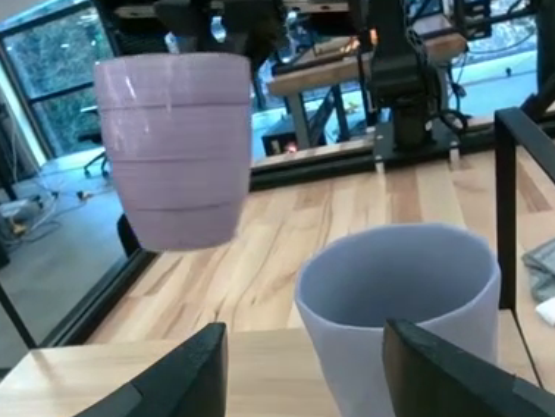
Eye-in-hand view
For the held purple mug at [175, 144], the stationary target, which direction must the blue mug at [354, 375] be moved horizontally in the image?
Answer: Left.
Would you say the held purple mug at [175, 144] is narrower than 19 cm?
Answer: Yes.
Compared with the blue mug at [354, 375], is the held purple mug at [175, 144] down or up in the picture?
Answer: Up.
